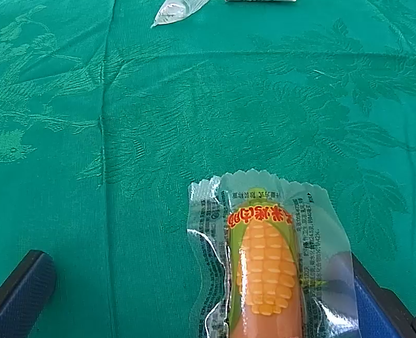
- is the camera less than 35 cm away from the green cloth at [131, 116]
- yes
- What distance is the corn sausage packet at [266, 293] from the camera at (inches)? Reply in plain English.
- The depth of the corn sausage packet at [266, 293] is 3.5 in.
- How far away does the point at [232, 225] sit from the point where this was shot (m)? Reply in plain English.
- Relative to the camera, the point at [232, 225] sits at a depth of 0.107 m.
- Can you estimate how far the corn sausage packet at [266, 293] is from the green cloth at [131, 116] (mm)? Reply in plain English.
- The distance separating the green cloth at [131, 116] and the corn sausage packet at [266, 293] is roughly 104 mm.
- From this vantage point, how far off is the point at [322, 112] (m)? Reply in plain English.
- In camera coordinates, the point at [322, 112] has a depth of 0.159 m.
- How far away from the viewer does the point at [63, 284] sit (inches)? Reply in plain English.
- The depth of the point at [63, 284] is 4.1 in.
